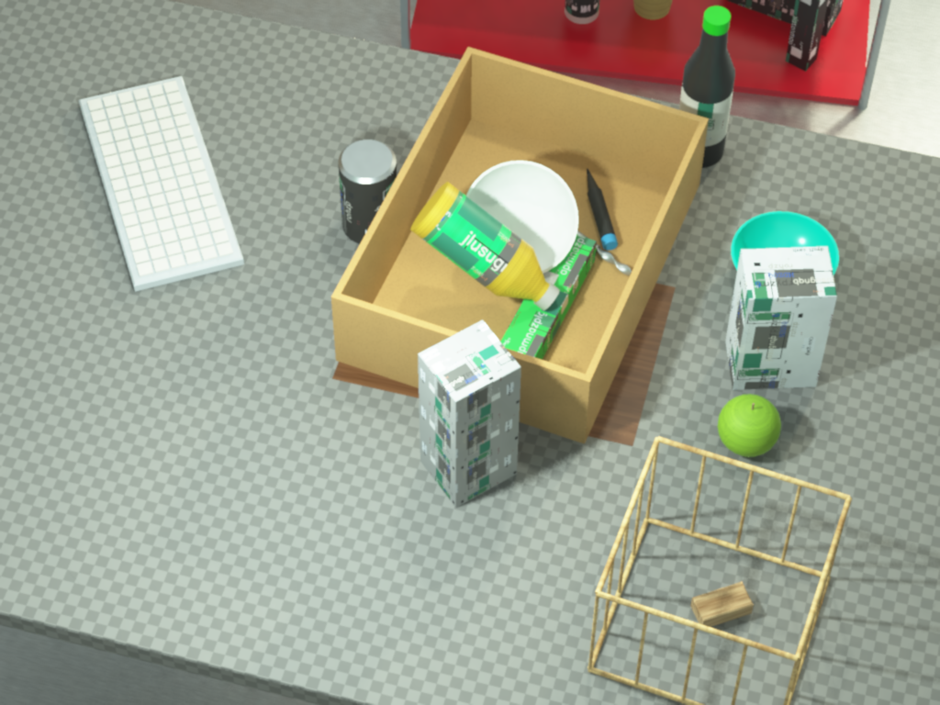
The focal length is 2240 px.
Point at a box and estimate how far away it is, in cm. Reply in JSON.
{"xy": [469, 412], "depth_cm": 229.1}
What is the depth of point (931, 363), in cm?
254.0
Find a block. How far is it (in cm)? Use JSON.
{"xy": [721, 605], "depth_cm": 233.4}
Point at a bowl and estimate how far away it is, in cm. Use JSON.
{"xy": [531, 207], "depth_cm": 258.6}
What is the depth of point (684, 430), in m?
2.49
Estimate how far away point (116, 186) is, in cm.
266.2
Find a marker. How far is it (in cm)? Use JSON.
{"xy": [600, 214], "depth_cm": 263.7}
